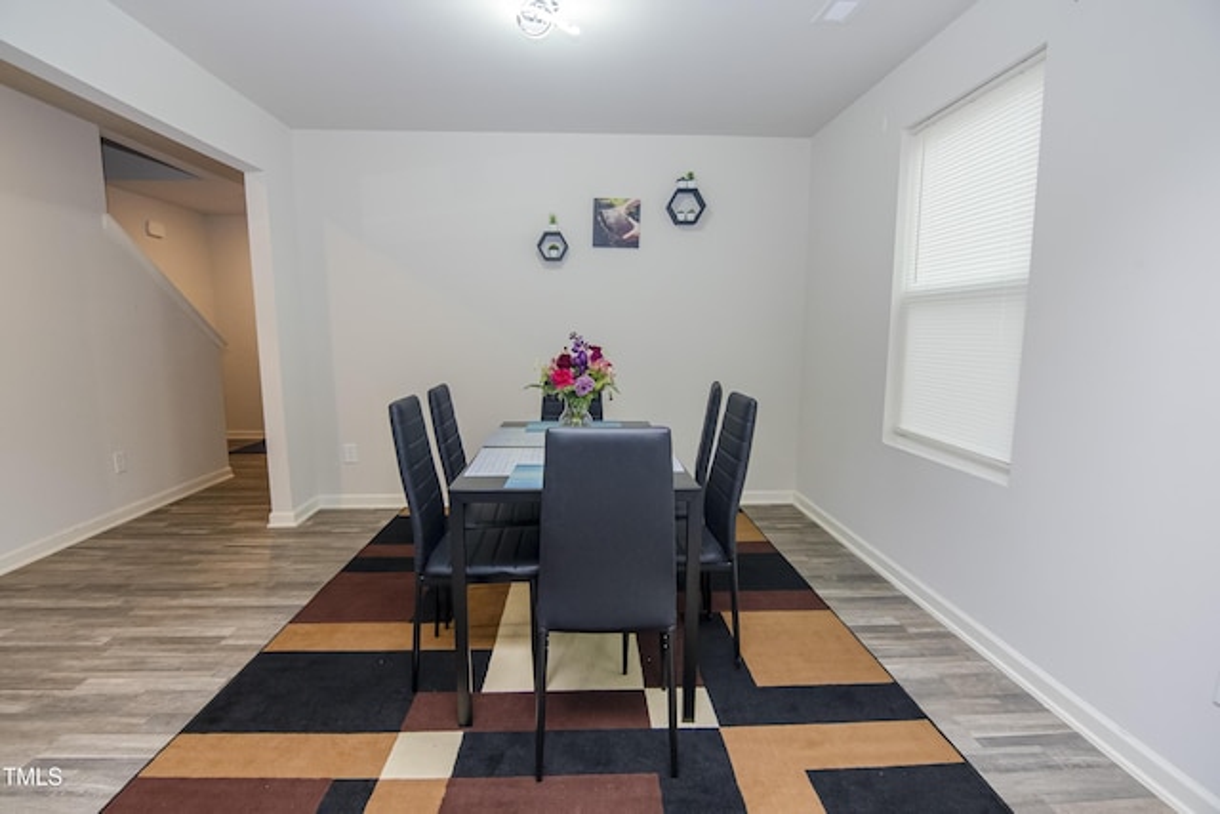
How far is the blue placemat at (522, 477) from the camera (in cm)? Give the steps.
Opposite edges: (506, 480), (542, 480)
Actual size: about 12.8 cm
Size in the image = 542 - 506 = 36 px
Focal length: about 540 px
Depth = focal length * actual size / size in the image = 540 * 12.8 / 36 = 192.0 cm
